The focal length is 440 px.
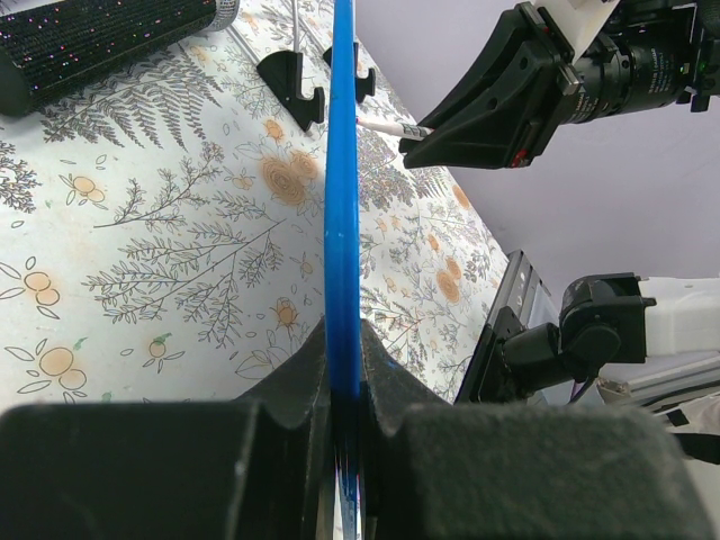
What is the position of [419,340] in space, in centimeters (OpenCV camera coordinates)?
(5.9, 5.8, 38.5)

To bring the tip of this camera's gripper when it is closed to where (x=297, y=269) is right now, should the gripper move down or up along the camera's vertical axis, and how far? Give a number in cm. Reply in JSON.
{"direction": "up", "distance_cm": 2.1}

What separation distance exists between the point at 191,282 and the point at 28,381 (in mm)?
91

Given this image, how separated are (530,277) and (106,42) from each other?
0.64m

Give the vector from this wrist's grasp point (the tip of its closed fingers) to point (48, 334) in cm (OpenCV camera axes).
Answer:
(-12.4, 0.7, 3.2)

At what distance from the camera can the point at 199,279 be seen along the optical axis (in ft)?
0.82

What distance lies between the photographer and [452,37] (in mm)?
637

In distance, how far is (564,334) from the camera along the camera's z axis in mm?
413

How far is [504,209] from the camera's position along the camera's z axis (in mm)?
701

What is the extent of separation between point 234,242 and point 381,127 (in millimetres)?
135

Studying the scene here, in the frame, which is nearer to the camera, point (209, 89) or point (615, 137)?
point (209, 89)

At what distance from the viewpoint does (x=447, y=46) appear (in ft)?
2.11

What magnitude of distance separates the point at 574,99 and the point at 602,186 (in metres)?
0.40

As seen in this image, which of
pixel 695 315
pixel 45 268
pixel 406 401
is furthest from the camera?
pixel 695 315

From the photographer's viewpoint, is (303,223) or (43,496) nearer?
(43,496)

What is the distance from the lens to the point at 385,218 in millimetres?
444

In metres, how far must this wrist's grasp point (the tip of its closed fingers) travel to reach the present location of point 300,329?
0.14

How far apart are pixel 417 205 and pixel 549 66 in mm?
257

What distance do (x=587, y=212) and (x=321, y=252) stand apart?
1.625 feet

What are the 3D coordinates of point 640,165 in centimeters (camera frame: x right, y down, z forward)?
(40.0, -15.0, 60.3)

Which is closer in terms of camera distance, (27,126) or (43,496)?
(43,496)

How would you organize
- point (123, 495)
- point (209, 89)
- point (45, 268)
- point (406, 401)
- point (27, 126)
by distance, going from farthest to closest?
1. point (209, 89)
2. point (27, 126)
3. point (45, 268)
4. point (406, 401)
5. point (123, 495)

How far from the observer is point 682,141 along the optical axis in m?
0.57

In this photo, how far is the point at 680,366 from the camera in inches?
26.62

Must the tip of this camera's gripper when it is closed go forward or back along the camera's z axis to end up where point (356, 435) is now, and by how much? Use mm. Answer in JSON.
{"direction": "back", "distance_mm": 53}

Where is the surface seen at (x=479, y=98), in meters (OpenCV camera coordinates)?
(0.091, -0.124, 0.311)

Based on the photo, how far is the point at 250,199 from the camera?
0.31 meters
